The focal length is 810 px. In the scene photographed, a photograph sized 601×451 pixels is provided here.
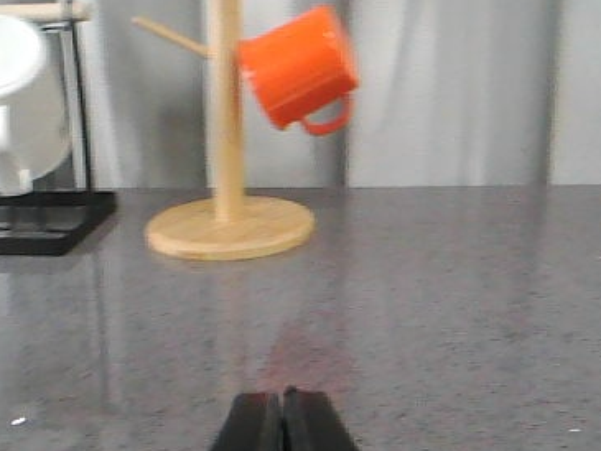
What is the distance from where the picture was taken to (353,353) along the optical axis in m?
0.44

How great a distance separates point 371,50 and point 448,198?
148 mm

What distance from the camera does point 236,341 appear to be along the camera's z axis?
0.45 meters

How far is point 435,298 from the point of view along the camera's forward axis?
506mm

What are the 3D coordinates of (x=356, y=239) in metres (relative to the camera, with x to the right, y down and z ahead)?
(0.042, 0.011, 0.613)

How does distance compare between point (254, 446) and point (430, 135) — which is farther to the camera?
point (430, 135)

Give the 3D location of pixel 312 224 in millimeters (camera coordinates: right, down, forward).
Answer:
(9, -1, 630)

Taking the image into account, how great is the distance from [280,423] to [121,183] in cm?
71.9

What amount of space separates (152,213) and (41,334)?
237 millimetres

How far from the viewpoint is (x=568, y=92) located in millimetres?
709

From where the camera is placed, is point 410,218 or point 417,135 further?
point 417,135

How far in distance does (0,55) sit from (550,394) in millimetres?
420

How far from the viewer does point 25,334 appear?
46.6 centimetres

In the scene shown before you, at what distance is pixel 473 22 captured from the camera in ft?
2.32

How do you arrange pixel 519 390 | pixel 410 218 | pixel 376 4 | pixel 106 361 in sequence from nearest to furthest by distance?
pixel 519 390 < pixel 106 361 < pixel 410 218 < pixel 376 4

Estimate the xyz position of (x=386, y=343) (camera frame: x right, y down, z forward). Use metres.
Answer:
(0.047, 0.065, 0.447)

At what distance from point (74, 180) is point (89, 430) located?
0.38 meters

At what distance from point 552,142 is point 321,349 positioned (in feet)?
1.27

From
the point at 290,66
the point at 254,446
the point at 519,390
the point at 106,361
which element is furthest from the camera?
the point at 290,66

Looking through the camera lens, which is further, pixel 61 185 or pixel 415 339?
pixel 61 185

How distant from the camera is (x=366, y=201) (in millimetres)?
704

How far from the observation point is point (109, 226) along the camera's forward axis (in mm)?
657

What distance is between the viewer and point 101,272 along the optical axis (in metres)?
0.56
